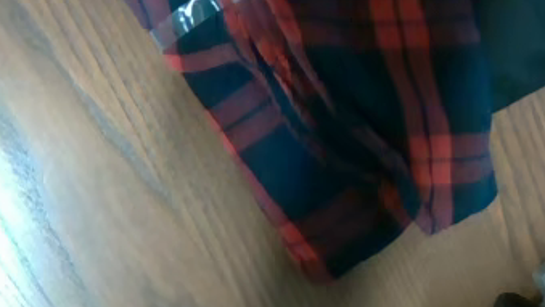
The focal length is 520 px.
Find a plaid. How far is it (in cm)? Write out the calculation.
Pixel: (331, 66)
Endpoints: (176, 68), (471, 20)
Apparent size = √((471 − 176)² + (68 − 20)²) = 299 px
Physical size ≈ 16.4 cm
Depth = focal length × physical size ÷ apparent size = 520 × 16.4 ÷ 299 = 28.5 cm
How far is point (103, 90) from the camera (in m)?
0.292
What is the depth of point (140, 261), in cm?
30.5
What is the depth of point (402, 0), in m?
0.277
